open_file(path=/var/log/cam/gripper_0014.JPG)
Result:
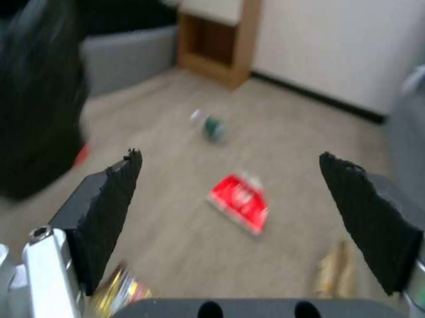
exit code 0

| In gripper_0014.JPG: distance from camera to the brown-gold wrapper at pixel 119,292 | 40.6 cm |
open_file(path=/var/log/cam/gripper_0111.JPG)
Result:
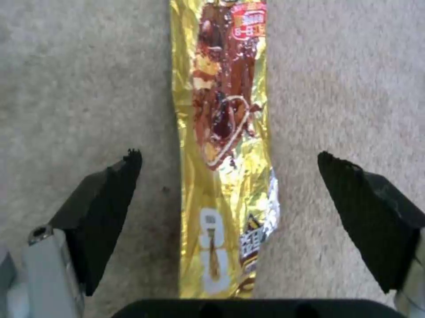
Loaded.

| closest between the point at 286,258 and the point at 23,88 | The point at 23,88 |
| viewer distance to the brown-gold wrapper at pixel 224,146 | 12.9 cm |
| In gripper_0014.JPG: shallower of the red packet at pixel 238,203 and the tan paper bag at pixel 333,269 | The tan paper bag |
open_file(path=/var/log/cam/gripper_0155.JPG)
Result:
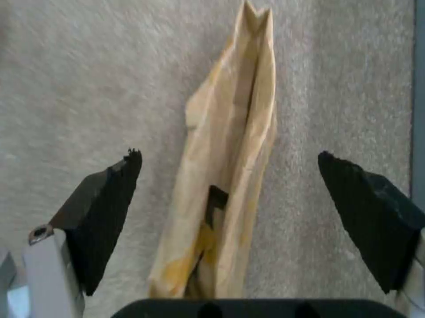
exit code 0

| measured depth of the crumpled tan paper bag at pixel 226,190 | 16.2 cm |
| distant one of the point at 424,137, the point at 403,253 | The point at 424,137 |
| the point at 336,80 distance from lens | 22.5 cm |
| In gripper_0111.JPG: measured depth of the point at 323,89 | 19.1 cm |
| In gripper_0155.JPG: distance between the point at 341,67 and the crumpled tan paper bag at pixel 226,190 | 17.0 cm |
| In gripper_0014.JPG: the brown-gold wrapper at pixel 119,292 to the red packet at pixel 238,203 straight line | 32.1 cm |
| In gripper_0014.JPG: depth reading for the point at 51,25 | 23.3 cm |
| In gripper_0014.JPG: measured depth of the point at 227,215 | 59.5 cm |
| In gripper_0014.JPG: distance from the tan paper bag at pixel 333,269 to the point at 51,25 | 57.5 cm |
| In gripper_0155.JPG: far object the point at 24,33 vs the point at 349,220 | The point at 24,33 |
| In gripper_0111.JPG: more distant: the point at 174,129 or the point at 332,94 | The point at 332,94 |
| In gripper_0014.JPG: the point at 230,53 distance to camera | 143.3 cm |
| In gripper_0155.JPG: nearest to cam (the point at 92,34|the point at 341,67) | The point at 92,34 |
